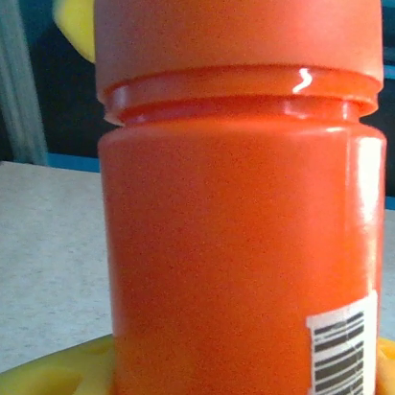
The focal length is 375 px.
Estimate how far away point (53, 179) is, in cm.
60.2
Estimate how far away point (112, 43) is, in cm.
5.3
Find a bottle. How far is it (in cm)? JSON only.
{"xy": [237, 246], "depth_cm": 5.0}
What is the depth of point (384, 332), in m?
0.417
